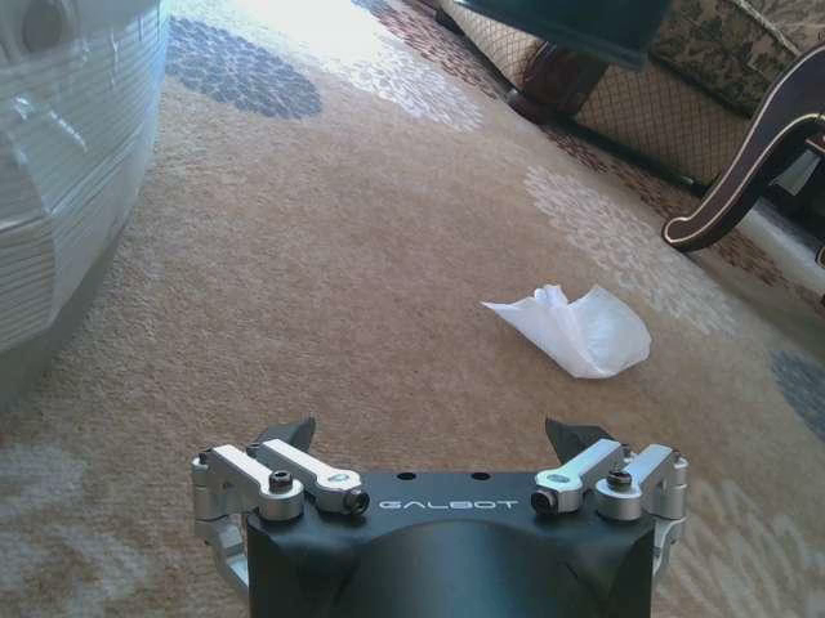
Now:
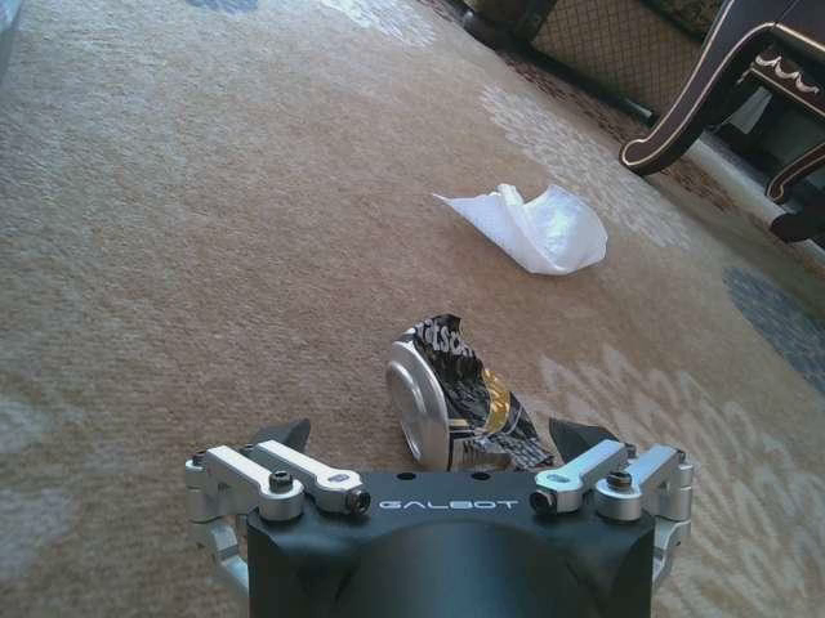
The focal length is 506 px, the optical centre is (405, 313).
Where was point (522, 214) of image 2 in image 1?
[566, 316]
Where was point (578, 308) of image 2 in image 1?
[621, 414]
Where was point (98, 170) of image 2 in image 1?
[189, 300]
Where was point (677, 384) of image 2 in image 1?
[723, 496]
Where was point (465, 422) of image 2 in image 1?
hidden
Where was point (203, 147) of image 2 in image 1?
[275, 266]
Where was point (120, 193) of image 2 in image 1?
[207, 323]
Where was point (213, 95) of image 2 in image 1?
[284, 210]
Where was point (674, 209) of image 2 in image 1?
[719, 288]
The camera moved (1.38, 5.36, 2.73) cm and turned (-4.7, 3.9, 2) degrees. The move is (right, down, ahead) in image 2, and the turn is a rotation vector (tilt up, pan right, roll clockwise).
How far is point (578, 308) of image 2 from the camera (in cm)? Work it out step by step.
In image 1: (621, 414)
Lens distortion: small
Corrected for the turn = (621, 414) rotated by (4.7, -3.9, -2) degrees = (582, 363)
Disparity in y = 363 - 308 = 55 px
Pixels from centre = 363 - 313 = 50 px
Depth = (focal length * move down - pixels from centre * move ahead) / disparity = (506 * 5.36 - 50 * 2.73) / 55 = (2712.16 - 136.5) / 55 = 2575.66 / 55 = 46.8 cm
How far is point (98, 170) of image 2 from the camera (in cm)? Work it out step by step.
In image 1: (189, 300)
Lens distortion: small
Corrected for the turn = (189, 300) rotated by (4.7, -3.9, -2) degrees = (145, 266)
Disparity in y = 266 - 170 = 96 px
Pixels from centre = 266 - 313 = -47 px
Depth = (focal length * move down - pixels from centre * move ahead) / disparity = (506 * 5.36 - (-47) * 2.73) / 96 = (2712.16 - (-128.31)) / 96 = 2840.47 / 96 = 29.6 cm
